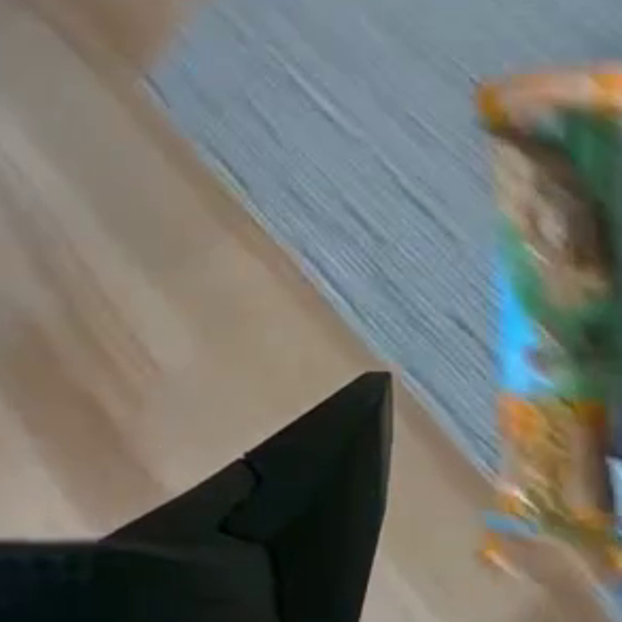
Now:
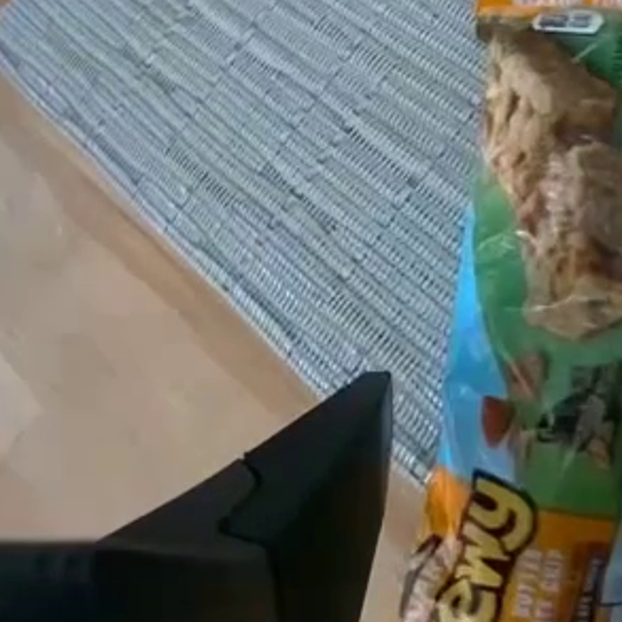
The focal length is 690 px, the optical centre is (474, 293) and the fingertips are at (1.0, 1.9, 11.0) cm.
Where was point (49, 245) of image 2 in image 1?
[199, 235]
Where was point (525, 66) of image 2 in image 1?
[516, 152]
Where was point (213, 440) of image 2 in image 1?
[313, 377]
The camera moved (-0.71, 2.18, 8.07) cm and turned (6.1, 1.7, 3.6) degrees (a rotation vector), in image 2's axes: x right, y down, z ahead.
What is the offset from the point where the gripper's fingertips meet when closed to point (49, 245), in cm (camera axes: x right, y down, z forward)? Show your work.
In image 1: (199, 235)
Lens distortion: small
With the camera's turn undone = (199, 235) rotated by (-6.1, -1.7, -3.6) degrees = (175, 326)
Shift in x = 175 - 49 = 126 px
Pixels from centre = 175 - 474 = -299 px
Depth = (focal length * move right - pixels from centre * move ahead) / shift = (690 * (-0.71) - (-299) * 8.07) / 126 = (-489.9 - (-2412.93)) / 126 = 1923.03 / 126 = 15.3 cm
Right of the camera = (x - centre x) * depth / focal length = (49 - 474) * 15.3 / 690 = -9.4 cm
Down from the camera = (y - centre y) * depth / focal length = (245 - 293) * 15.3 / 690 = -1.1 cm
From the fingertips = (right, down, depth) - fingertips = (-9.4, -1.1, 15.3) - (1.0, 1.9, 11.0) = (-10.4, -3.0, 4.3) cm
Between the fingers? no
